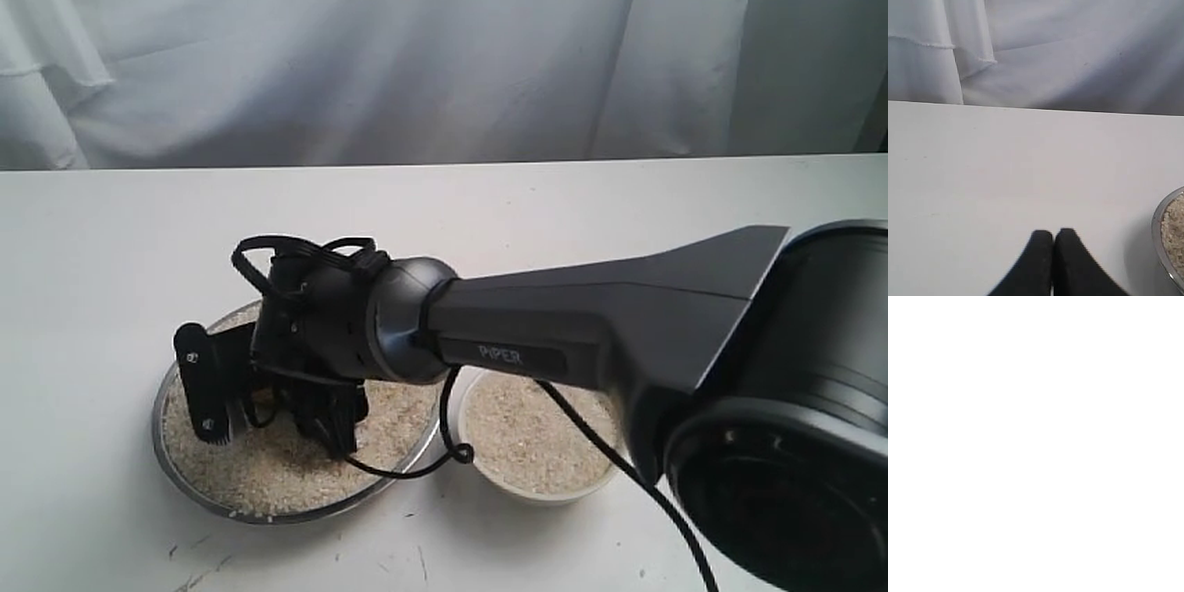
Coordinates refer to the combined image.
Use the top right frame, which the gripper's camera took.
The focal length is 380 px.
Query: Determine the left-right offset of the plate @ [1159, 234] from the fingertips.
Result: Best guess: 9.7 cm right.
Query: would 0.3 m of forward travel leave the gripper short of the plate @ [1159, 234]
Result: no
